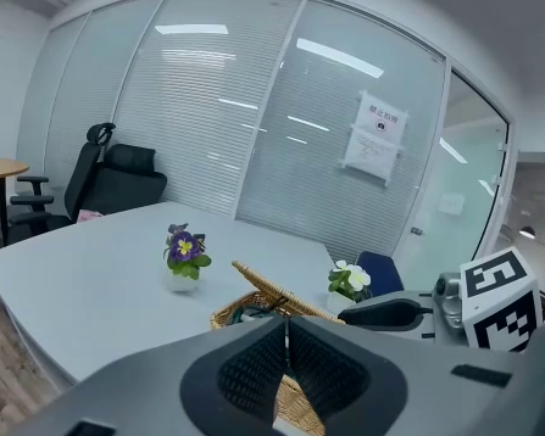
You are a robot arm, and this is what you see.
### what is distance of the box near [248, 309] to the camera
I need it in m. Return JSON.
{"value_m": 0.294}

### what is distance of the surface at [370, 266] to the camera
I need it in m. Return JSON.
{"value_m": 0.931}

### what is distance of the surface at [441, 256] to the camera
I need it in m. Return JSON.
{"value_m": 1.414}

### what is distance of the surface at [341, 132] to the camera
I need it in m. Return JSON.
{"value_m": 0.990}

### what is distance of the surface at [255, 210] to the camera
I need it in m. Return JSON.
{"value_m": 1.105}

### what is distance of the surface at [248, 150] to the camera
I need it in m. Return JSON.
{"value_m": 1.027}

